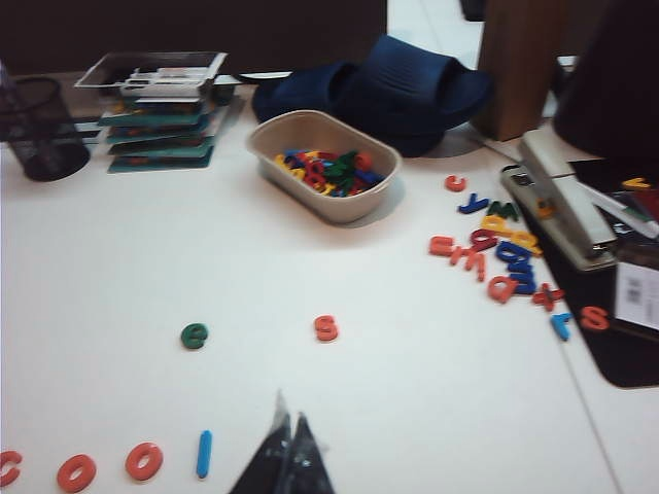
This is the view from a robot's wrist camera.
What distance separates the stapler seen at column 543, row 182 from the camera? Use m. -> 0.477
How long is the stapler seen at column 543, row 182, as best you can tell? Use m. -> 0.148
